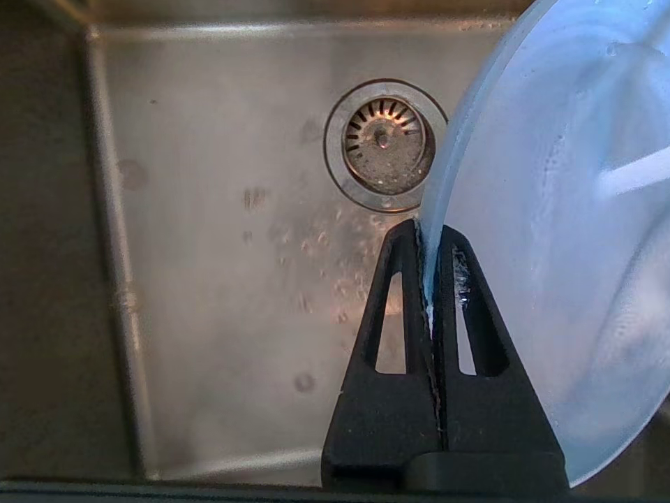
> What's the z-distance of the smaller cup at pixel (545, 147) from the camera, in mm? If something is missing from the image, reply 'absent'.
absent
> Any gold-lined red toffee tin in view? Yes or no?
no
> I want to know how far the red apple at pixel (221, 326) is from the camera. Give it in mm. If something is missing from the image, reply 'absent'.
absent
